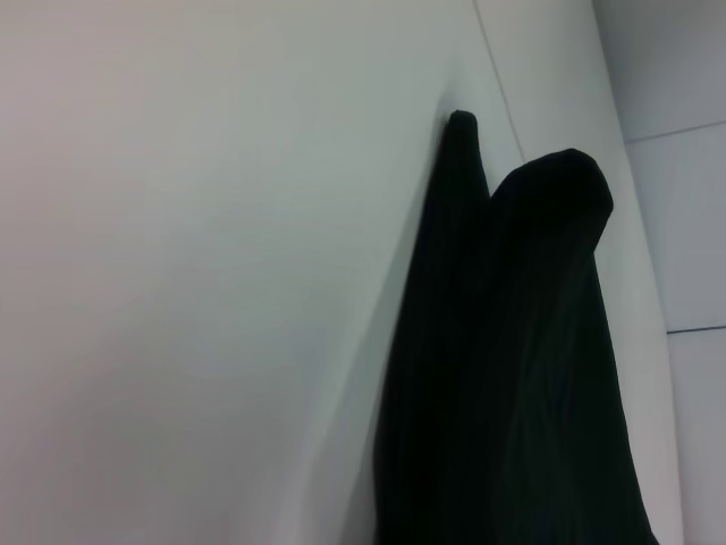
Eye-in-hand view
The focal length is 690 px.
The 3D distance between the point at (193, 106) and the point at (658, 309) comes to 1073 mm.
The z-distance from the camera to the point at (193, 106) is 152 mm.
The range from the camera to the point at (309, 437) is 175 mm.
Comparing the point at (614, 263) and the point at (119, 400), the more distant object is the point at (614, 263).
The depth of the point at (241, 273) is 159 mm.
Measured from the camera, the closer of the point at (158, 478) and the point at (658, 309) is the point at (158, 478).
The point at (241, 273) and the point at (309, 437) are 47 mm apart.
